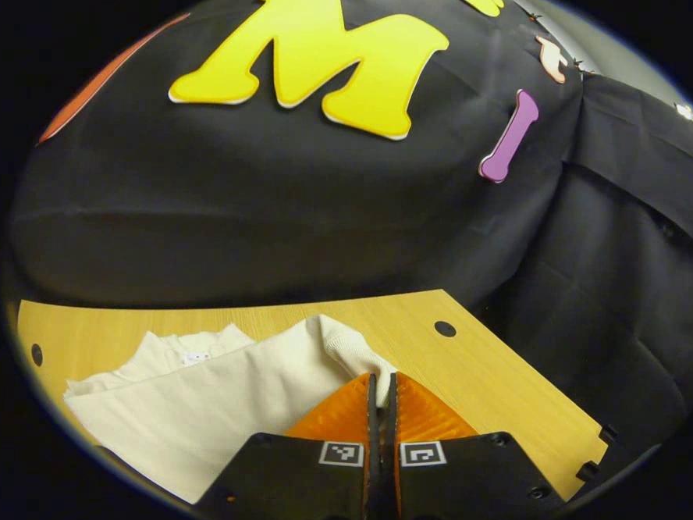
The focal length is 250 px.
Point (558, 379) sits 0.649 m from the camera.
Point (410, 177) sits 0.384 m from the camera.
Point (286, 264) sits 0.397 m from the camera.
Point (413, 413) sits 0.085 m from the camera.
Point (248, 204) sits 0.304 m from the camera.
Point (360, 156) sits 0.334 m from the camera.
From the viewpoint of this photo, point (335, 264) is 0.437 m away.
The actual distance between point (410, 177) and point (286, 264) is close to 0.258 m.
